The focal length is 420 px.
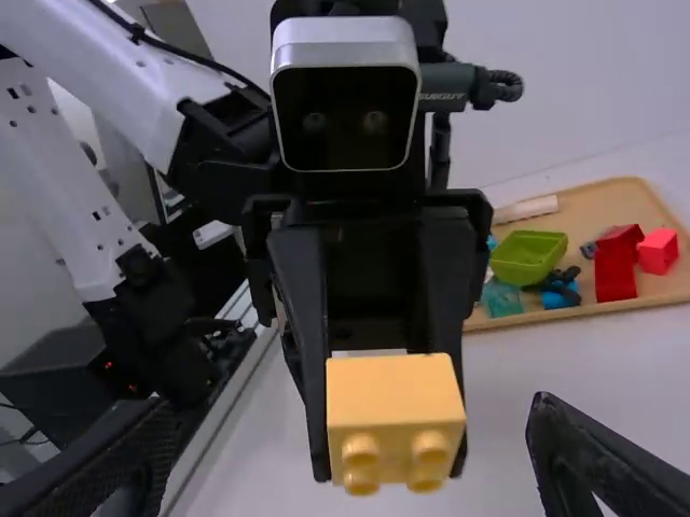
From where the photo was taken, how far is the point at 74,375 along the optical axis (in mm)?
1075

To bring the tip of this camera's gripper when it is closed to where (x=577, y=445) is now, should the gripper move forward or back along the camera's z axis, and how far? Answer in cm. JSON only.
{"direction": "back", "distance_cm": 2.1}

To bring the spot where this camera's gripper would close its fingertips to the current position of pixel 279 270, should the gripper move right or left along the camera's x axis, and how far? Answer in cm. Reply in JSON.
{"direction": "left", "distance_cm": 2.3}

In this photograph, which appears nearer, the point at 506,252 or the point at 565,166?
the point at 506,252

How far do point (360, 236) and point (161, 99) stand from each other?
0.16 m

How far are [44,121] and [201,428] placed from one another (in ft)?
1.03

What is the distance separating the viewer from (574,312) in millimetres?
395

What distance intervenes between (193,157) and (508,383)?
12.17 inches

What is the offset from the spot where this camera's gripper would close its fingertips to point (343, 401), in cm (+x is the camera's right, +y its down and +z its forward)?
(-0.1, -0.3, 0.2)

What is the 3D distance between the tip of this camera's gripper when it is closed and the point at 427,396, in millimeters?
18

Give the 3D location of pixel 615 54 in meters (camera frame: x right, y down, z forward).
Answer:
(0.397, -0.309, 0.618)

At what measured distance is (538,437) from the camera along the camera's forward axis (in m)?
0.09

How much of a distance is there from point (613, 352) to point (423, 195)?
0.28 metres

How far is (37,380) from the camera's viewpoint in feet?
3.75

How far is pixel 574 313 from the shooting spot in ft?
1.30

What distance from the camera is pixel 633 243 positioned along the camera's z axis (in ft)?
1.38

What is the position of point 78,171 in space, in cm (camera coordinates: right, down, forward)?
(-22.4, -7.7, 34.9)

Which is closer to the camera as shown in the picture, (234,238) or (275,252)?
(275,252)

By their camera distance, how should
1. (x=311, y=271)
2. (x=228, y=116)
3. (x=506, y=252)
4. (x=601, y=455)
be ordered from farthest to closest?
(x=506, y=252), (x=228, y=116), (x=311, y=271), (x=601, y=455)

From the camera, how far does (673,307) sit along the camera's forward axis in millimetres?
365

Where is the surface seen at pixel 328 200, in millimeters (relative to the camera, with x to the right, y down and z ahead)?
(-7, -25, 171)

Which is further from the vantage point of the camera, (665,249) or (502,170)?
(502,170)

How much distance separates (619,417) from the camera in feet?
0.99

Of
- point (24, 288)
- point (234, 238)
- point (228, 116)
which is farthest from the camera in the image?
point (24, 288)

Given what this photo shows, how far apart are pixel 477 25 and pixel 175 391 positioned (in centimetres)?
65.6

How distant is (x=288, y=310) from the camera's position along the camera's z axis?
135mm

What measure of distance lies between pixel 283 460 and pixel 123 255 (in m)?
0.24
